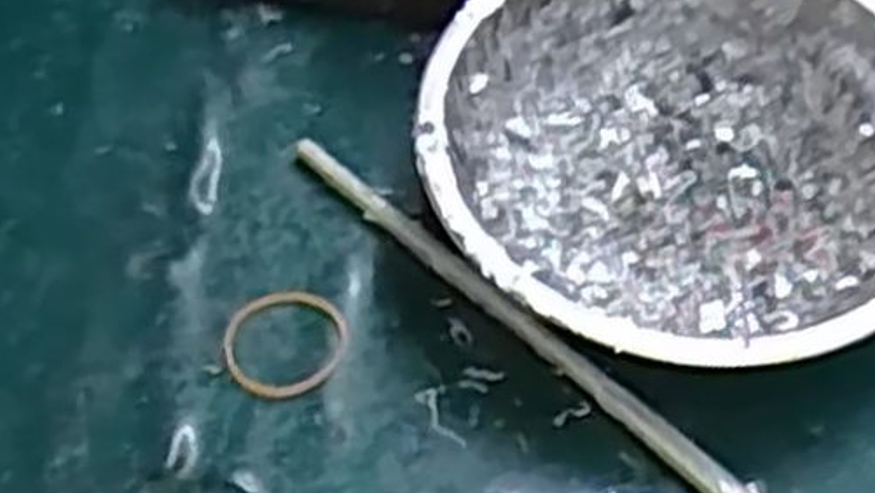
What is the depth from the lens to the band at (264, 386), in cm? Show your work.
Edge pixels: (219, 345), (347, 345)
True span across the line of sight: about 3.2 cm
Apparent span = 347 - 219 = 128 px
Focal length: about 1390 px
Distance = focal length * true span / apparent span = 1390 * 3.2 / 128 = 34.8 cm
